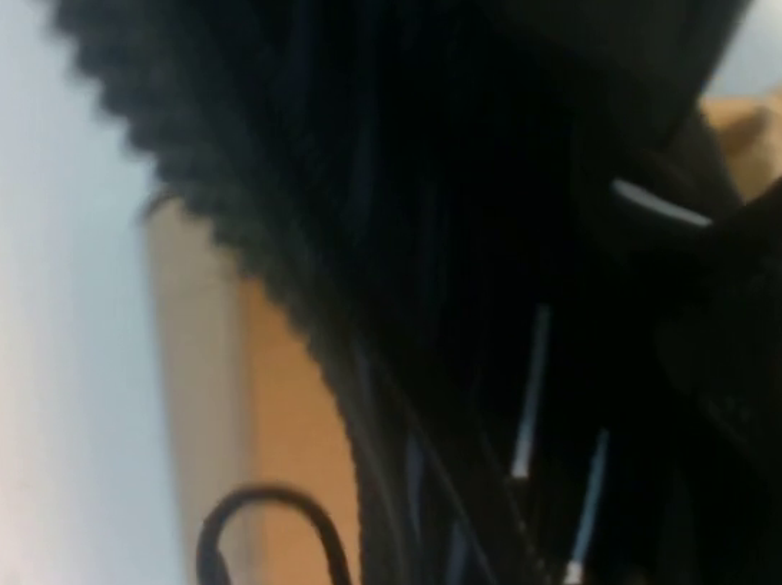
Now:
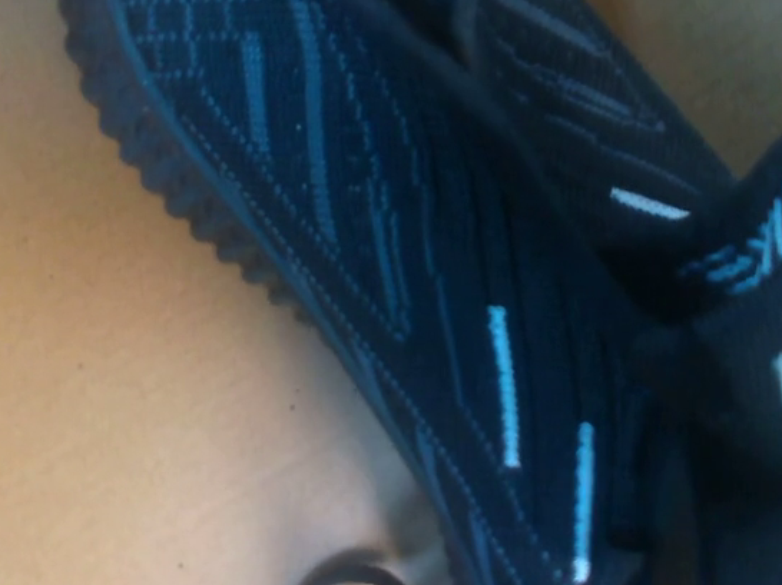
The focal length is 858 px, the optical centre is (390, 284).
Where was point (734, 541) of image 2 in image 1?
on the gripper
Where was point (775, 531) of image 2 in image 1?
on the gripper
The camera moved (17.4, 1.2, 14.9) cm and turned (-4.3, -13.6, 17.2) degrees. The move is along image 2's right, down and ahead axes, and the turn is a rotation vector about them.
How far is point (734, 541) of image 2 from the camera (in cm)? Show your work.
In image 1: it moves with the camera, so can't triangulate
Depth ≈ 8.0 cm
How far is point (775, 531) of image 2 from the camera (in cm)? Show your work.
In image 1: it moves with the camera, so can't triangulate
Depth ≈ 8.3 cm
